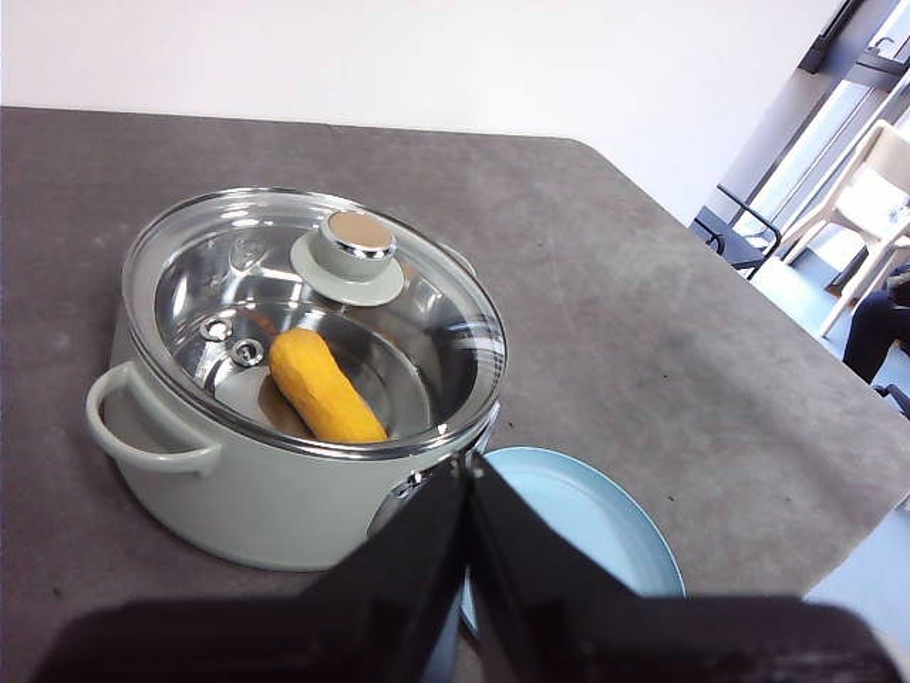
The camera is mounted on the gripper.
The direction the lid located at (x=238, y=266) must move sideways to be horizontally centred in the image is right.
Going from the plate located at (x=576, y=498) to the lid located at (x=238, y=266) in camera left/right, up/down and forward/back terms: 251 millimetres to the left, 185 millimetres up and 100 millimetres back.
